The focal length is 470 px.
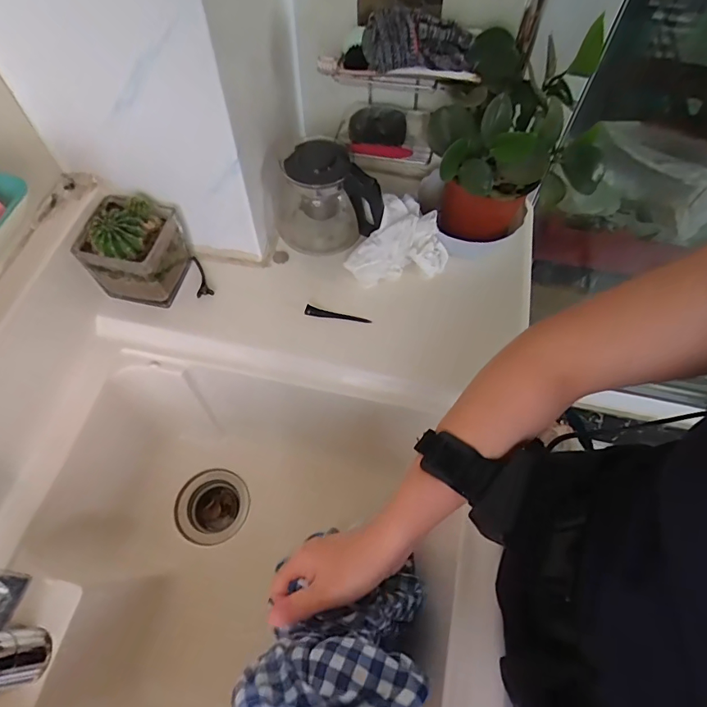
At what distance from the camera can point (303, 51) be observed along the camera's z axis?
1.993 feet

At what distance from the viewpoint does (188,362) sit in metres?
0.597

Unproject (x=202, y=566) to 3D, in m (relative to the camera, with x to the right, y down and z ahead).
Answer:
(-0.220, 0.309, 0.679)

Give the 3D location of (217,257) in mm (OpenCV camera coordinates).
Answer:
(-190, -135, 655)

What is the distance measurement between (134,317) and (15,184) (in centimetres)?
21.8

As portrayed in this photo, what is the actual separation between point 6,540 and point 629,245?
1.315m

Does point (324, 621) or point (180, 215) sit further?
point (180, 215)

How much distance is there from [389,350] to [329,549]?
11.25 inches

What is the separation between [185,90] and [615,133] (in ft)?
3.863

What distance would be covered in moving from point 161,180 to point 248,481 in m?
0.449

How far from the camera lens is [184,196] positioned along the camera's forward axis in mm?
591

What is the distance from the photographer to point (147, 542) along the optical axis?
65.5 centimetres

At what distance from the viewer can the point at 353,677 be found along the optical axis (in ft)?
0.987

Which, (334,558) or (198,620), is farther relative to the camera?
(198,620)

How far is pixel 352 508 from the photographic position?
0.749 meters

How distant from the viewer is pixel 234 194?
567 mm

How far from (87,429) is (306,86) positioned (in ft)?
1.791

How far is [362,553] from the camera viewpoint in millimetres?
372

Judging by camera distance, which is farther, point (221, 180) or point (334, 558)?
point (221, 180)

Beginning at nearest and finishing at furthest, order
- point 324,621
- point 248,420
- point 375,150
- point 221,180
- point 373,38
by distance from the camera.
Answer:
point 324,621 < point 373,38 < point 221,180 < point 375,150 < point 248,420

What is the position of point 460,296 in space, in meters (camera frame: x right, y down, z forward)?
(0.149, -0.079, 0.650)

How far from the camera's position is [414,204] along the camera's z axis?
2.087 ft

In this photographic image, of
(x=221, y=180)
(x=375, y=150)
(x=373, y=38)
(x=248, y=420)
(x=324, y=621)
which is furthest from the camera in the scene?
(x=248, y=420)
